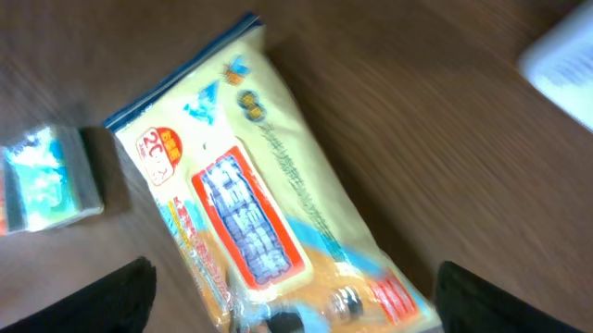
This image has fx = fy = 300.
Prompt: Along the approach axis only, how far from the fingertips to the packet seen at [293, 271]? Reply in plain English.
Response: The approach-axis offset between the TCP and the packet seen at [293, 271] is 64 millimetres.

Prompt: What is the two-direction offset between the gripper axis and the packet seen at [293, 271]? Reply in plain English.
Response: The sideways and vertical offset from the gripper's axis to the packet seen at [293, 271] is 1 millimetre left and 60 millimetres down.

